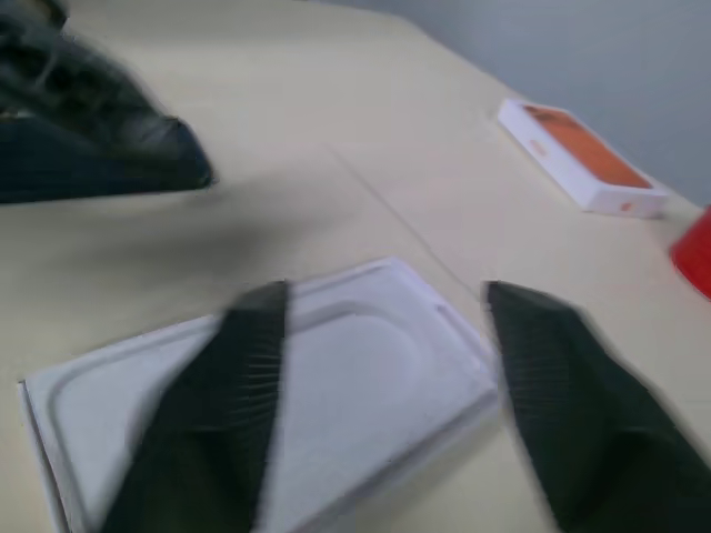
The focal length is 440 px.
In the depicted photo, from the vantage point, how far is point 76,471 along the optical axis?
13.4cm

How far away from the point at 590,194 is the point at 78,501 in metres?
0.409

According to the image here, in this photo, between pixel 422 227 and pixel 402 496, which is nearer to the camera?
pixel 402 496

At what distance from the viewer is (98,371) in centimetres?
16.0

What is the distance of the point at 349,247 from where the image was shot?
0.871 ft

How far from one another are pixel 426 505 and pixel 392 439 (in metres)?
0.026

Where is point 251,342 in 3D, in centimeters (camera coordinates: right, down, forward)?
(-1.6, 1.3, 7.2)

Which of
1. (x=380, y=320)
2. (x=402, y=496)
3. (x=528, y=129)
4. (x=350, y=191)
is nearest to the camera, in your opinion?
(x=402, y=496)

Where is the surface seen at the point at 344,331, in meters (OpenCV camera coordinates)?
(-0.002, 0.031, 0.209)

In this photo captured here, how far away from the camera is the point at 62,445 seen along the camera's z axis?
0.138 m

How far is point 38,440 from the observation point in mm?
140

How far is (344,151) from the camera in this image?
35.1cm

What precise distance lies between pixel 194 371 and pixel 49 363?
0.429 ft

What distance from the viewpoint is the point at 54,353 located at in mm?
165

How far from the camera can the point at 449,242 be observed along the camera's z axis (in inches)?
11.58

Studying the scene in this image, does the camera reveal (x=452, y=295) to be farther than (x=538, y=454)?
Yes

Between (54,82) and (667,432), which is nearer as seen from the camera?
(667,432)

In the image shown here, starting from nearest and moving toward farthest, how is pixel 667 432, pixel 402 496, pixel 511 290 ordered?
pixel 667 432 → pixel 511 290 → pixel 402 496

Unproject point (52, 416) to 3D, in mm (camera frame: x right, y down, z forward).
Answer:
(-99, 50, 144)

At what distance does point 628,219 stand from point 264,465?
0.431 m

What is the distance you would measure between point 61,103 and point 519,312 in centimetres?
13.7

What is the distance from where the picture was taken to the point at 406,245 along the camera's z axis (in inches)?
11.02

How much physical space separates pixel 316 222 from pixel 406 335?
9.9cm
